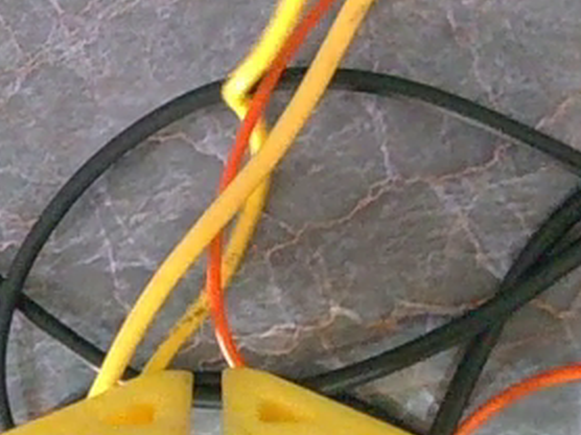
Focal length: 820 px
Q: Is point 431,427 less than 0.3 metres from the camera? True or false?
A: True.
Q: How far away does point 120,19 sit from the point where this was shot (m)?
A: 0.131
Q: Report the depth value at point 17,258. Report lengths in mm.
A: 137
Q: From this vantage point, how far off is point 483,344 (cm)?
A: 12.5
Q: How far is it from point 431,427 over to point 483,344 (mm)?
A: 16
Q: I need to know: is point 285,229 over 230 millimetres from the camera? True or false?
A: False.
